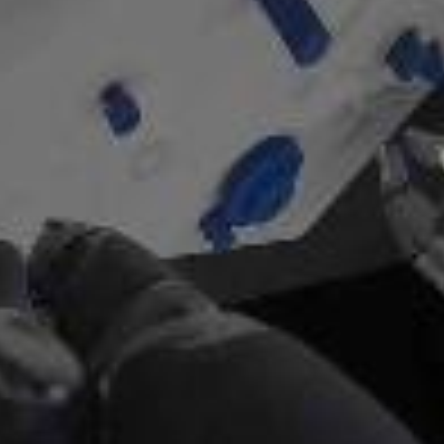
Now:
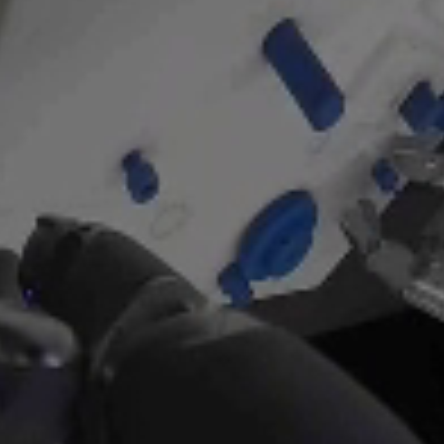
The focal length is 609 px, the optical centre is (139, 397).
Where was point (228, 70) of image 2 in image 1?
[212, 2]
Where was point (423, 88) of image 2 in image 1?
[410, 36]
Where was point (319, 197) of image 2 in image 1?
[304, 144]
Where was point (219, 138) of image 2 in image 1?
[202, 74]
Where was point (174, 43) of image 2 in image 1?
out of view
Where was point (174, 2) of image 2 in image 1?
out of view
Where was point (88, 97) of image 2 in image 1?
[68, 25]
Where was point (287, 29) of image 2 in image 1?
out of view
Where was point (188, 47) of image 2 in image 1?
out of view
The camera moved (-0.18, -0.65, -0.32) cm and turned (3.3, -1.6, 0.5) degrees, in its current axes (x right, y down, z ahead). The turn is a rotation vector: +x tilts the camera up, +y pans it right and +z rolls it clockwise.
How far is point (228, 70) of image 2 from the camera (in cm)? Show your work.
Same point in image 1: (212, 2)
Lens distortion: too large to triangulate
Depth by eye ≈ 23.0 cm
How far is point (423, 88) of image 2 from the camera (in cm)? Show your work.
Same point in image 1: (410, 36)
Lens distortion: too large to triangulate
Depth by eye ≈ 32.6 cm
